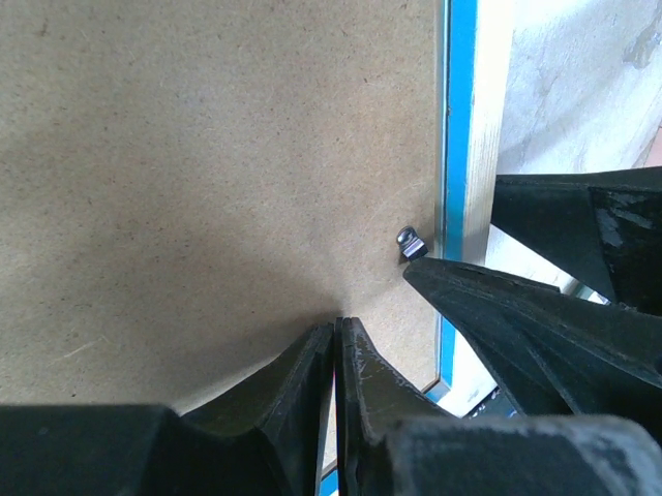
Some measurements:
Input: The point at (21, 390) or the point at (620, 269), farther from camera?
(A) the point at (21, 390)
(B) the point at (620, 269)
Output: B
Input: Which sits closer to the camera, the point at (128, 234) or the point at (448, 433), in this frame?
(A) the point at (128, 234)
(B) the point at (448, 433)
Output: B
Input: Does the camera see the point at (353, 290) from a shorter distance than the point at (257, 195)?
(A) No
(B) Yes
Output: A
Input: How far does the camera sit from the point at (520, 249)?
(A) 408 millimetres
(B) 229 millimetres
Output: B
